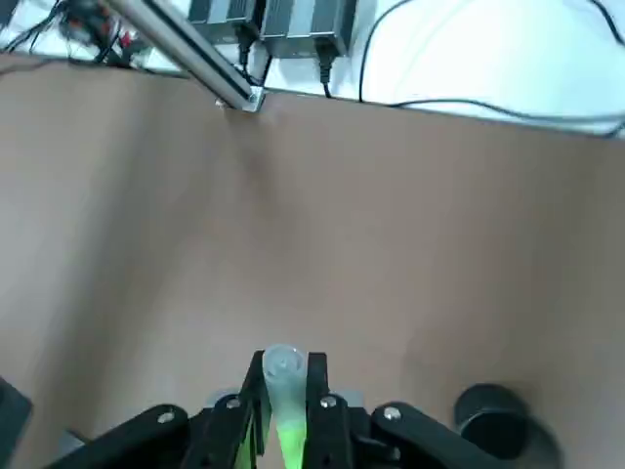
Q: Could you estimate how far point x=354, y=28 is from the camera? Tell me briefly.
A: 54.5 centimeters from the camera.
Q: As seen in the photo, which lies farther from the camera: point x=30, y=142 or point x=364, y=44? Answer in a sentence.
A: Point x=30, y=142, it's more distant.
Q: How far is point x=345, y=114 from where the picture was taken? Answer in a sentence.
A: The depth is 53.0 centimeters.
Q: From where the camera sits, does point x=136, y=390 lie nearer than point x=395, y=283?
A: Nope
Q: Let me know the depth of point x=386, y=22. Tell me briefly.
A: Approximately 53.1 centimeters.
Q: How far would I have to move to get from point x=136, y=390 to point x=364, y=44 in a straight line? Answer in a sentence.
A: The distance is about 62.1 centimeters.
